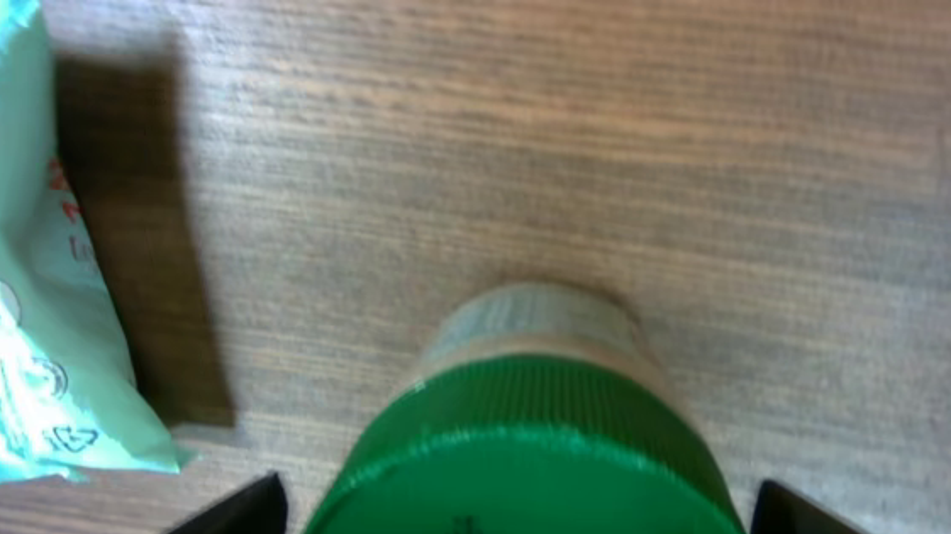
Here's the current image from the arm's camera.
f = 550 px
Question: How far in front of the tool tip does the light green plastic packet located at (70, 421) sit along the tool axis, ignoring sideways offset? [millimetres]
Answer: 33 mm

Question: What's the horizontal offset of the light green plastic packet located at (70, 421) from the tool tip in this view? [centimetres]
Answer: Left by 10.6 cm

